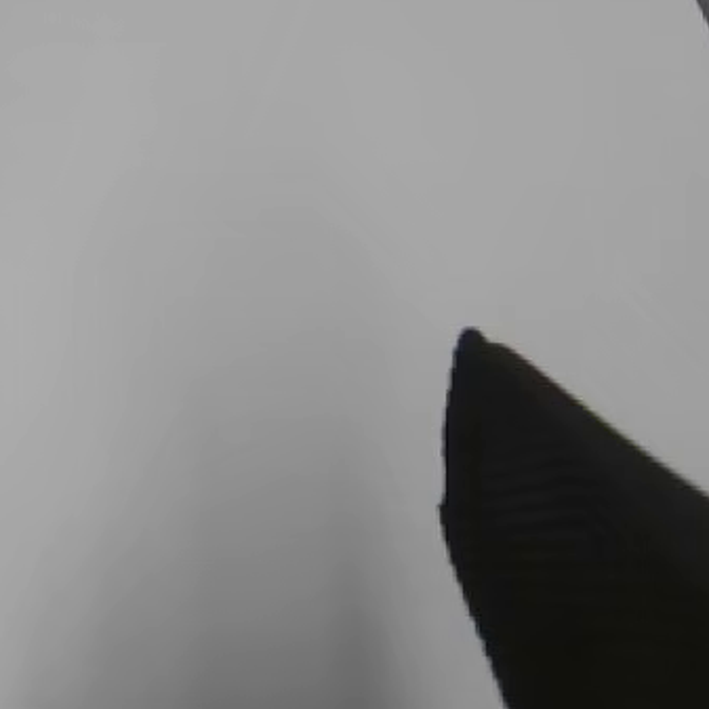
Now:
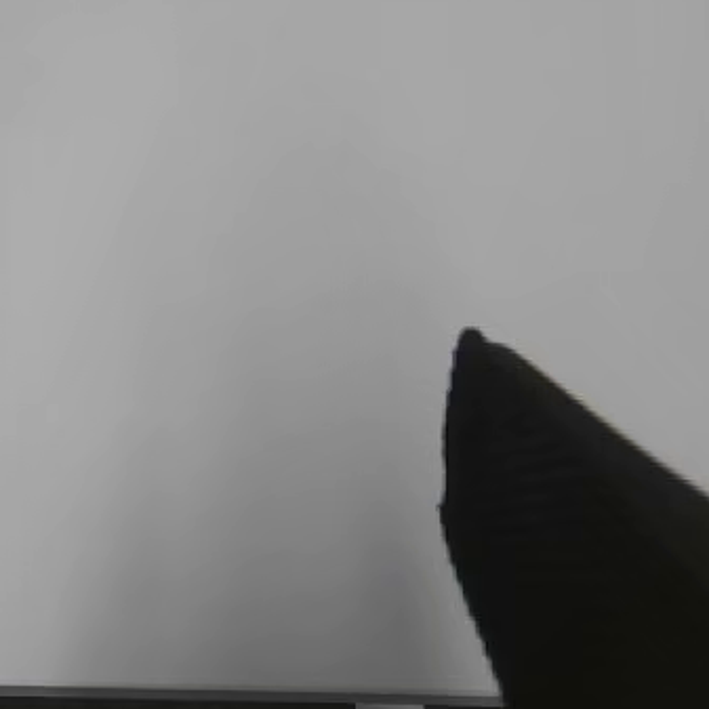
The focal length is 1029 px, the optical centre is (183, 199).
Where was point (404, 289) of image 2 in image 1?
[337, 355]
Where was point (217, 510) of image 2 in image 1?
[160, 571]
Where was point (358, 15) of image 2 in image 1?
[294, 96]
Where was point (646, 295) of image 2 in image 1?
[561, 359]
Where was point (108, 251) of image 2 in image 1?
[56, 322]
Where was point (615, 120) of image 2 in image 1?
[531, 195]
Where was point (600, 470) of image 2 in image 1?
on the gripper
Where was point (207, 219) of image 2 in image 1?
[151, 291]
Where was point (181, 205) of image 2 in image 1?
[127, 277]
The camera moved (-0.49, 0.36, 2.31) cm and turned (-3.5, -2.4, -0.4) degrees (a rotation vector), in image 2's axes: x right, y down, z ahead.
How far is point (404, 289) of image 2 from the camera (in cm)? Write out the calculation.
Match in image 1: (337, 355)
Lens distortion: small
With the camera's turn undone = (337, 355) rotated by (3.5, 2.4, 0.4) degrees = (379, 293)
Parallax in x = 379 − 404 = -25 px
Pixels from centre = 379 − 183 = 196 px
Depth = (focal length × move right − pixels from centre × move ahead) / parallax = (1029 × (-0.49) − 196 × 2.31) / (-25) = (-504.21 − 452.76) / (-25) = -956.97 / (-25) = 38.3 cm
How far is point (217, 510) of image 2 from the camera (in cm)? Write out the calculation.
Match in image 1: (160, 571)
Lens distortion: small
With the camera's turn undone = (160, 571) rotated by (3.5, 2.4, 0.4) degrees = (201, 501)
Parallax in x = 201 − 217 = -16 px
Pixels from centre = 201 − 183 = 18 px
Depth = (focal length × move right − pixels from centre × move ahead) / parallax = (1029 × (-0.49) − 18 × 2.31) / (-16) = (-504.21 − 41.58) / (-16) = -545.79 / (-16) = 34.1 cm
